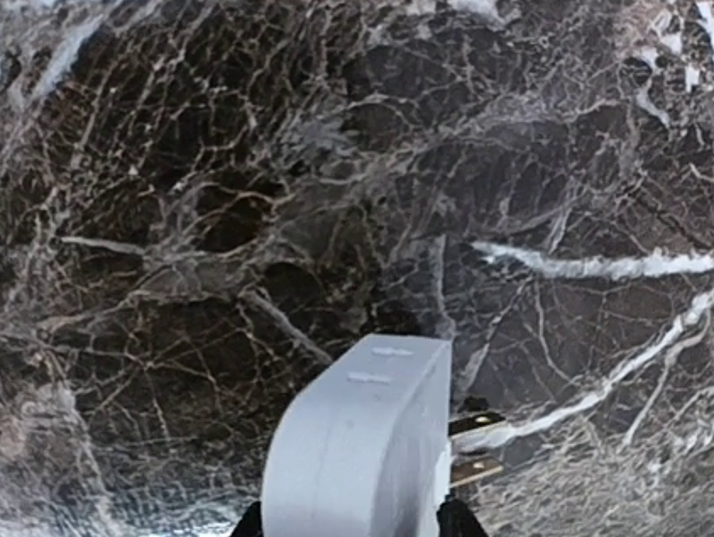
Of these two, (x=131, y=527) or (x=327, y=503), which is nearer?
(x=327, y=503)

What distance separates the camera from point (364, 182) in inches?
4.65

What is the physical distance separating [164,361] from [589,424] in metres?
0.11

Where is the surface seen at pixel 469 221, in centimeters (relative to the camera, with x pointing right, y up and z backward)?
(2.5, 1.0, -12.5)

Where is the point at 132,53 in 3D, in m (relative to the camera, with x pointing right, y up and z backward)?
(-0.045, 0.042, -0.103)

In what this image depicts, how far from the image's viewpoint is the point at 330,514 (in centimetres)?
7.5

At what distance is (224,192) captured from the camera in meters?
0.11

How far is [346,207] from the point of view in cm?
11.8

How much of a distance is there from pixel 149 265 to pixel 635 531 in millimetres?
160

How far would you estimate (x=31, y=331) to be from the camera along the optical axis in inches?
4.29

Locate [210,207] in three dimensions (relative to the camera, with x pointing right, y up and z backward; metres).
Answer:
(-0.029, 0.012, -0.113)

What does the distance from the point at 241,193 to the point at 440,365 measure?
0.169 ft

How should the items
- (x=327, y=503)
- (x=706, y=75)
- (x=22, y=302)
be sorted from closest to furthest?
(x=327, y=503), (x=22, y=302), (x=706, y=75)

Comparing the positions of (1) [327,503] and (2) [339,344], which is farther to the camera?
(2) [339,344]

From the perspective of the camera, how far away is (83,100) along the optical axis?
0.339 ft

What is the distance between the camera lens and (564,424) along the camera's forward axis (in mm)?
141

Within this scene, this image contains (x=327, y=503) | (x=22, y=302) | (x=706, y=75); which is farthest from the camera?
(x=706, y=75)

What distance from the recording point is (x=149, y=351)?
0.12m

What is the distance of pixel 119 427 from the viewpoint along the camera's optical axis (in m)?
0.12

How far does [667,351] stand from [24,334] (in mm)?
161

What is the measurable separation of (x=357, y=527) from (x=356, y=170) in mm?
70

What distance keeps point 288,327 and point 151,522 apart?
0.192 feet

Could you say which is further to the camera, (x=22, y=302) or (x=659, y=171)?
(x=659, y=171)
